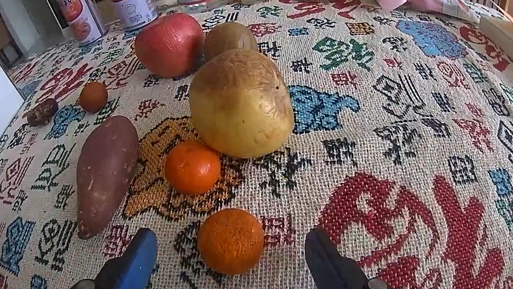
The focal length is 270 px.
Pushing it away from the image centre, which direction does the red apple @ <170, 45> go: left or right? Left.
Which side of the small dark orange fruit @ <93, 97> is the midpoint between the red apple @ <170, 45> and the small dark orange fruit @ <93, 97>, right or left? Right.
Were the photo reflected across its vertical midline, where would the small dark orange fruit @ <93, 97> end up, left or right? Right.
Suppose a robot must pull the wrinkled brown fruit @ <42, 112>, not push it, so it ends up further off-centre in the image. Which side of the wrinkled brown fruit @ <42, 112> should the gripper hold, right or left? Left.
